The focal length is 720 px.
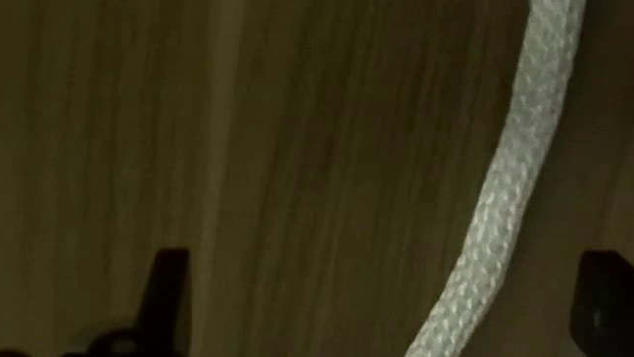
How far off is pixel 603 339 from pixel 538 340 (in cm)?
7.4

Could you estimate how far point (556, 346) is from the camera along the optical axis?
227mm

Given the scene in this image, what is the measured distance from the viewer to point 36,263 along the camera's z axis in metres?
0.197

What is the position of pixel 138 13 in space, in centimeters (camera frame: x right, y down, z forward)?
(-4.8, -4.5, 19.0)

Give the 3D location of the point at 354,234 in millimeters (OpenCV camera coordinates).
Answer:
(10, 16, 211)

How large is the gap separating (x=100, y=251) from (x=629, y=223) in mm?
156

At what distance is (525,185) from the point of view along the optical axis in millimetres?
211

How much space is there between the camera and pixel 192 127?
0.198 meters

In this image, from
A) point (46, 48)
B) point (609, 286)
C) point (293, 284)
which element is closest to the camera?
point (609, 286)

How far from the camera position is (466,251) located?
215 millimetres

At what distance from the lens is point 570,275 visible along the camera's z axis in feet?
0.734

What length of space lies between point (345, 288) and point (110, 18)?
0.102 m

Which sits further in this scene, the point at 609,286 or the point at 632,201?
the point at 632,201

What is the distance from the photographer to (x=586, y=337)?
0.162 metres

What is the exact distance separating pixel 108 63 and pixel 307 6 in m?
0.056

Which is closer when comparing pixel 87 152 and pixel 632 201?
pixel 87 152

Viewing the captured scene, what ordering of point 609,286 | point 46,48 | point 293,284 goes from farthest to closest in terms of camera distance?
point 293,284
point 46,48
point 609,286

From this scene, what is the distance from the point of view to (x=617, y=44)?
212mm

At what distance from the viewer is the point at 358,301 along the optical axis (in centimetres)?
21.5

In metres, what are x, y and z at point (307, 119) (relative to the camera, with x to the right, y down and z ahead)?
(-0.003, -0.017, 0.202)

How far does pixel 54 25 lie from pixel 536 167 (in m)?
0.139

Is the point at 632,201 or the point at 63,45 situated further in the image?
the point at 632,201

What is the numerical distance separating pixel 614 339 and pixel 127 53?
13.5 cm
